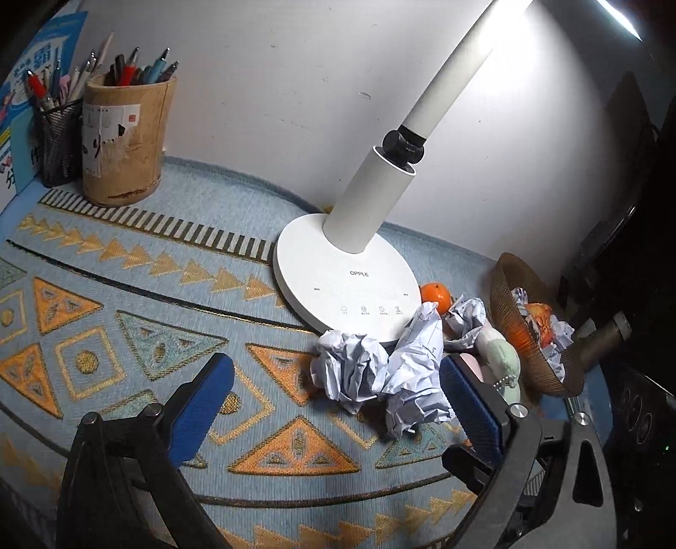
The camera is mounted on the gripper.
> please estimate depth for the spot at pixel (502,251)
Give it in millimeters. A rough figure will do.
Its depth is about 383 millimeters.
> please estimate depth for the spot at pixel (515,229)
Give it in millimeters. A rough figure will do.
Its depth is about 348 millimeters.
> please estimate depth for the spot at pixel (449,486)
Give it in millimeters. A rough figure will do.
Its depth is about 153 millimeters.
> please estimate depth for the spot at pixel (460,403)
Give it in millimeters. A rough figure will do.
Its depth is about 85 millimeters.
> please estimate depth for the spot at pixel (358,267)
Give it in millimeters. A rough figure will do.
Its depth is about 250 millimeters.
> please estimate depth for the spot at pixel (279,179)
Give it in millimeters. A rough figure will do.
Its depth is about 278 millimeters.
